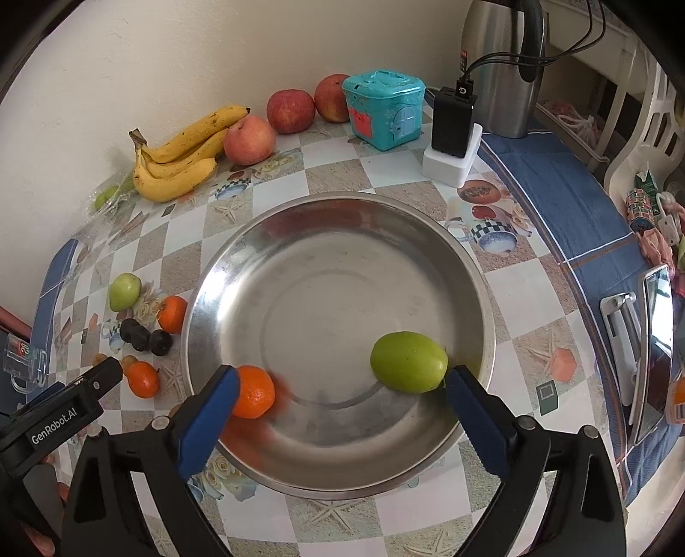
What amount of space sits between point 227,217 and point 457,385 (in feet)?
0.94

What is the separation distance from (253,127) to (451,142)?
240mm

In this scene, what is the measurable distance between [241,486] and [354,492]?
103 mm

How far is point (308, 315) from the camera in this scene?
21.4 cm

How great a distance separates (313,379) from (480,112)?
1.358 ft

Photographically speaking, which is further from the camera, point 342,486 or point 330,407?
point 330,407

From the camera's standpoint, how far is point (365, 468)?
0.14 m

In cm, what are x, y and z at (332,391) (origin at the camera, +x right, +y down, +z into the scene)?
(-0.6, 7.2, 18.6)

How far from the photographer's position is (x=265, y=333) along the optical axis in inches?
8.38

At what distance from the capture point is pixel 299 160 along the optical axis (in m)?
0.30

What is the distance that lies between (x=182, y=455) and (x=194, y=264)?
25.0cm

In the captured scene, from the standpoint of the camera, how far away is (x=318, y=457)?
0.16 metres

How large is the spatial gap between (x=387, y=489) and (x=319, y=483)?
0.04 meters

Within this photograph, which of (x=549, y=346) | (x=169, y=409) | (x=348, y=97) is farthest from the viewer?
(x=348, y=97)

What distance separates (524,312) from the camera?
18.3cm

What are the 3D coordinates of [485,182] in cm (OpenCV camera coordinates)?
(16.5, -12.7, 24.7)

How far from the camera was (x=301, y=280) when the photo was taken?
0.23m

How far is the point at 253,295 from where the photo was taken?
0.23m

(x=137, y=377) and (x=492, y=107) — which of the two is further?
(x=492, y=107)

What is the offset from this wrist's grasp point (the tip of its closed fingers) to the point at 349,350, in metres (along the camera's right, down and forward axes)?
(0.005, 0.006, 0.068)

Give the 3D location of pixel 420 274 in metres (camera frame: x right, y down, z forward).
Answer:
(0.065, -0.016, 0.207)

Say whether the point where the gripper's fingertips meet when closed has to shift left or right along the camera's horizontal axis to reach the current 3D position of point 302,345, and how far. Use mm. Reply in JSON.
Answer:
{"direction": "left", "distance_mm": 32}

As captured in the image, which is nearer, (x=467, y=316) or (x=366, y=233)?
(x=467, y=316)

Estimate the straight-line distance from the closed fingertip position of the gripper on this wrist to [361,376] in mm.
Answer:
64

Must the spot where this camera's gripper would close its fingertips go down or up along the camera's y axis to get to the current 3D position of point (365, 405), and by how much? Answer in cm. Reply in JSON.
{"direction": "down", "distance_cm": 4.3}

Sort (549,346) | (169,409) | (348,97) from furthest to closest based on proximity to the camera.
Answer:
(348,97)
(169,409)
(549,346)

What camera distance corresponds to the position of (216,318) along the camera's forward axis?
8.37 inches
